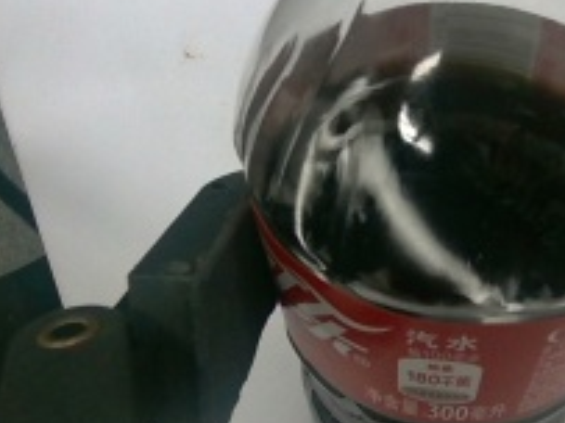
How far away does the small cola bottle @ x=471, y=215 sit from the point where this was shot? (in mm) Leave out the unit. 63
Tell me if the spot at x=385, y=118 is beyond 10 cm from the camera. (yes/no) No
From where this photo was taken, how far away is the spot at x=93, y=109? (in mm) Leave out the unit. 287
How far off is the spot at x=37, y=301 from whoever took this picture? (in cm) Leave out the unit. 33.4
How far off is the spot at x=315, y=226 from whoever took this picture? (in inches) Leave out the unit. 2.7
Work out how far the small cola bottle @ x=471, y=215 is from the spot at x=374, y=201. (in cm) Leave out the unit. 1.1
